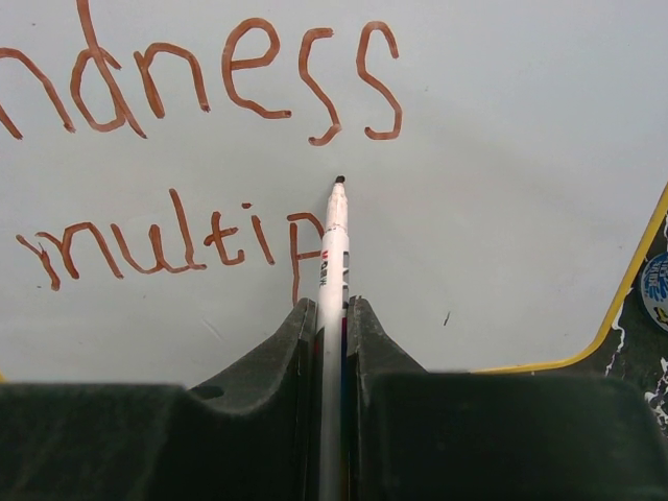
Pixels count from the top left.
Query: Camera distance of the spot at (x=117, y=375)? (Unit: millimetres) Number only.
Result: 254
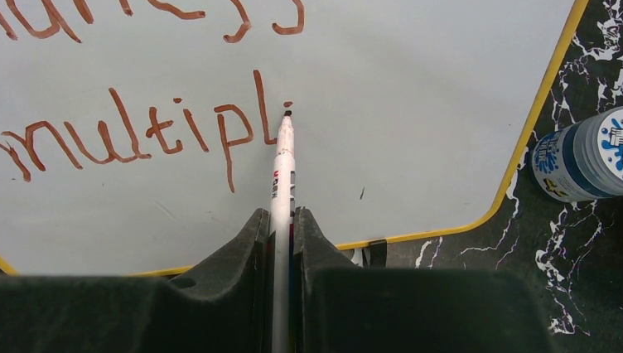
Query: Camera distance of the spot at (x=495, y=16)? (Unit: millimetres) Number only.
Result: 169
